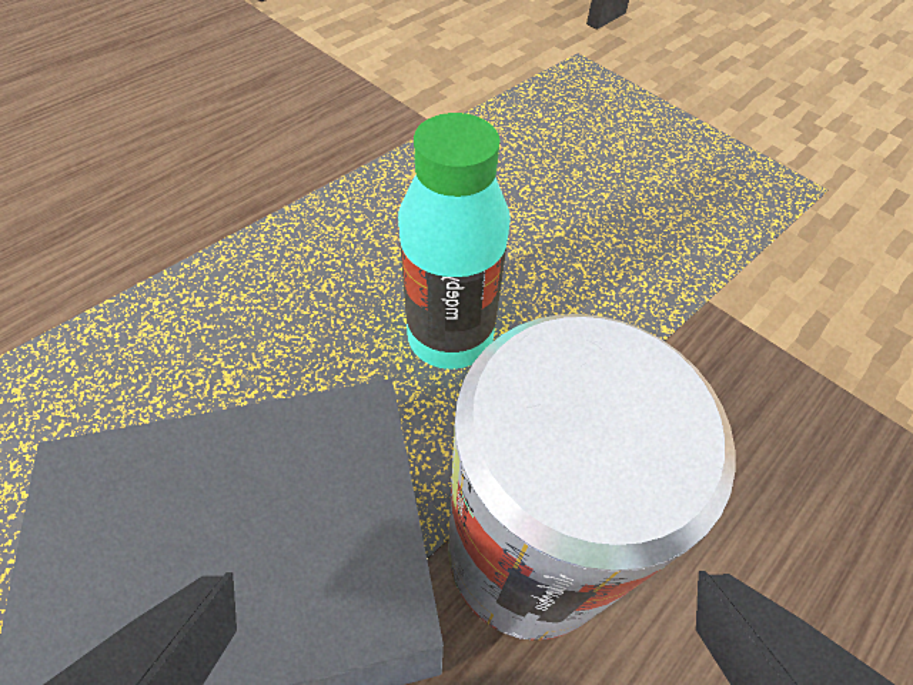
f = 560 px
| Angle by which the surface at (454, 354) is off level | 89° |
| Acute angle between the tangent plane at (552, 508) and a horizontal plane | 0° |
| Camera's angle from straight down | 34° |
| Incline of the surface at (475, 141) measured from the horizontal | 0° |
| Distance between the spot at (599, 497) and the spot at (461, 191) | 11.9 cm |
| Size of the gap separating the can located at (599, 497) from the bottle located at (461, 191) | 5.9 cm |
